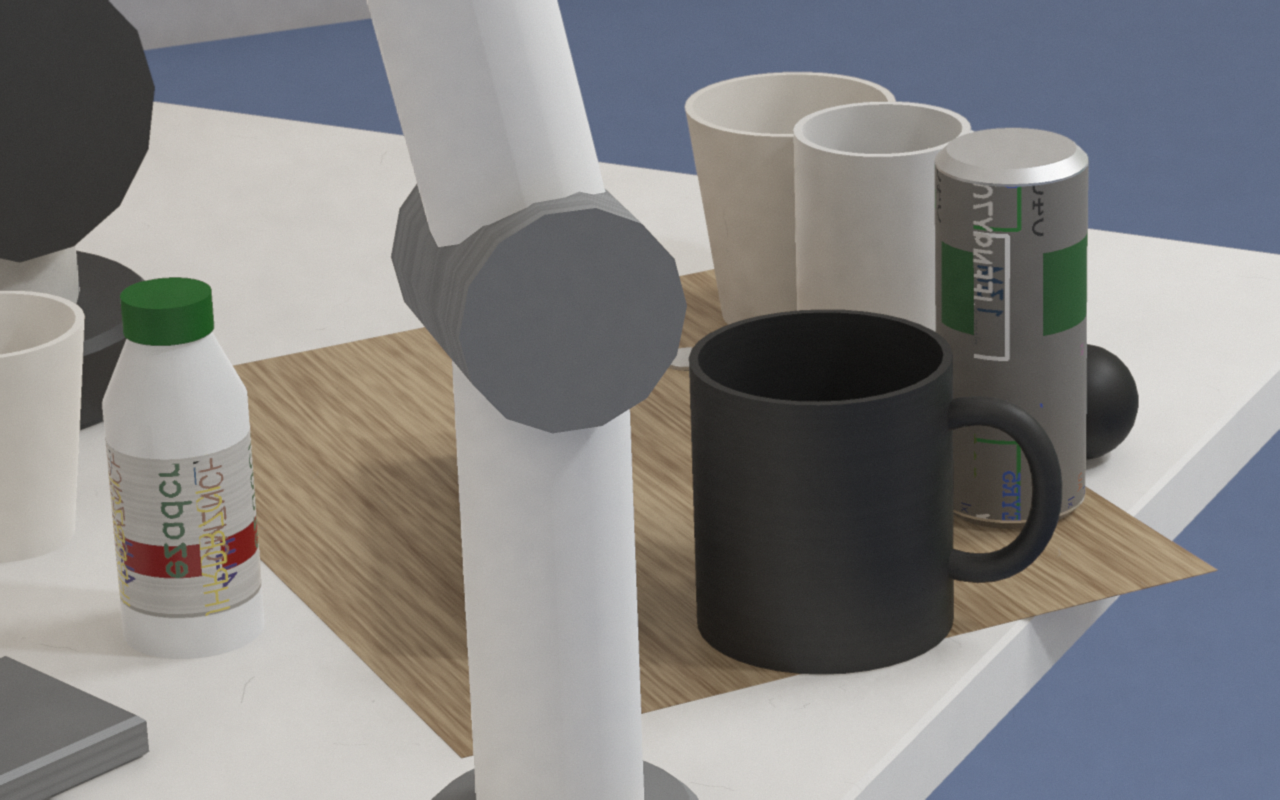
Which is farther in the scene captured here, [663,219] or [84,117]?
[663,219]

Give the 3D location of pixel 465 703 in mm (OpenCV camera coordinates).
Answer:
(-57, 98, 1287)

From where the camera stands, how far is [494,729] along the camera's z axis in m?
1.114

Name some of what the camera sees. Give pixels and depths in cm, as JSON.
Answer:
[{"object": "bottle", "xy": [181, 479], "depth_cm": 130.2}]

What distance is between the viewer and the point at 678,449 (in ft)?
4.855

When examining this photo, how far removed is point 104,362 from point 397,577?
194 mm

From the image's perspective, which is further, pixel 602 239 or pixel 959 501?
pixel 959 501

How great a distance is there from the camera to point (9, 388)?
1.373m

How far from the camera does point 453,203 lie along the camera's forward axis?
3.449 feet

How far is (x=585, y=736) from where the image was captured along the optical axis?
1.110 meters

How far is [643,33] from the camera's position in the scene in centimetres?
496.4

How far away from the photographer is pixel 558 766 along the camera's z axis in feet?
3.646

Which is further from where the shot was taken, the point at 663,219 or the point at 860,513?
the point at 663,219

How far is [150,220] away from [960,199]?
19.82 inches

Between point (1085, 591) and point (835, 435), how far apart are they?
0.441ft

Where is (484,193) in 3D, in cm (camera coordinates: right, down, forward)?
(-4.1, -5.4, 104.6)

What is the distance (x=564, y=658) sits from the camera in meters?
1.099

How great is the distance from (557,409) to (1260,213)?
3281 mm
